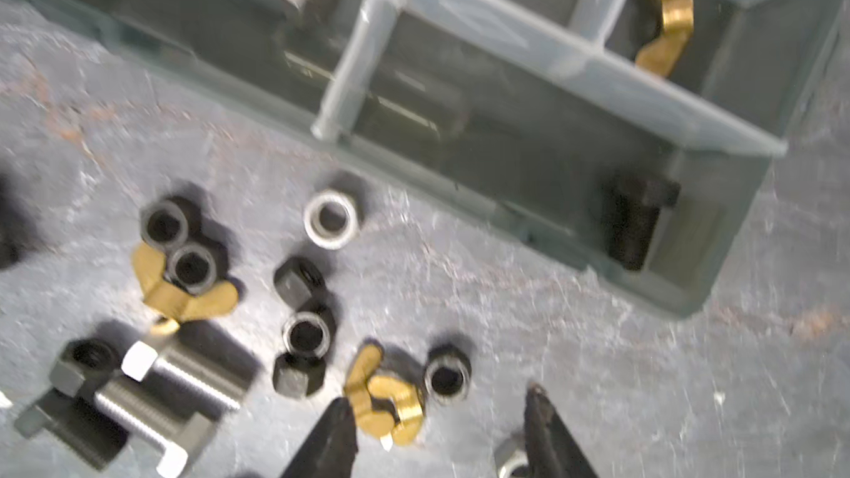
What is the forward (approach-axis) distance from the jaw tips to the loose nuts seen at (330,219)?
10.8 cm
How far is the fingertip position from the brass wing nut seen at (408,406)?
10.6 cm
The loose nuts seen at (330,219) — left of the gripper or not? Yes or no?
yes
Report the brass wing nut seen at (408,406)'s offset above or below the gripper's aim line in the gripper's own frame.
8.0 cm down
